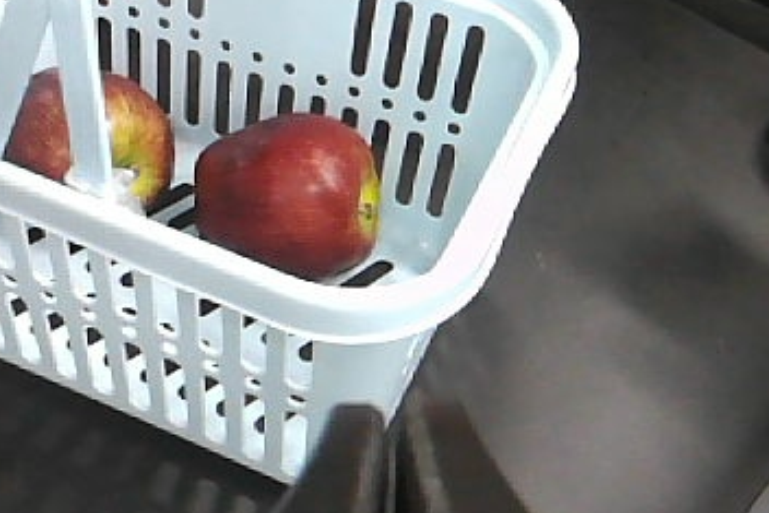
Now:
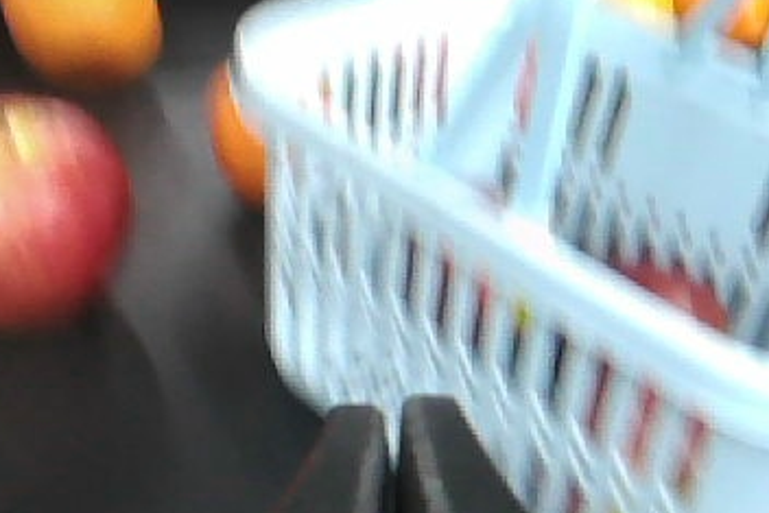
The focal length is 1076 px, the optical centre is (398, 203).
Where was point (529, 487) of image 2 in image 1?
[175, 385]
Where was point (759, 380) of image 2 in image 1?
[329, 305]
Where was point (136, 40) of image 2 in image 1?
out of view
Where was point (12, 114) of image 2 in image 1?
out of view
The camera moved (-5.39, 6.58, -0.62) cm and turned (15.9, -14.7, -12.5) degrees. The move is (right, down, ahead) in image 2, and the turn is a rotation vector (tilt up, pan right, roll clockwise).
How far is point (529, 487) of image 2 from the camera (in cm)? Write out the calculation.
Same point in image 1: (175, 385)
Lens distortion: small
Without the rotation = (175, 385) rotated by (-15.9, 14.7, 12.5) degrees = (377, 679)
Disparity in y = 679 - 487 = 192 px
Pixels from centre = 679 - 203 = 476 px
Depth = (focal length * move down - pixels from centre * move ahead) / disparity = (1076 * 6.58 - 476 * (-0.62)) / 192 = (7080.08 - (-295.12)) / 192 = 7375.2 / 192 = 38.4 cm
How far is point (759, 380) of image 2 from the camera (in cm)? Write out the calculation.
Same point in image 1: (329, 305)
Lens distortion: small
Without the rotation = (329, 305) rotated by (-15.9, 14.7, 12.5) degrees = (555, 638)
Disparity in y = 638 - 380 = 258 px
Pixels from centre = 638 - 203 = 435 px
Depth = (focal length * move down - pixels from centre * move ahead) / disparity = (1076 * 6.58 - 435 * (-0.62)) / 258 = (7080.08 - (-269.7)) / 258 = 7349.78 / 258 = 28.5 cm
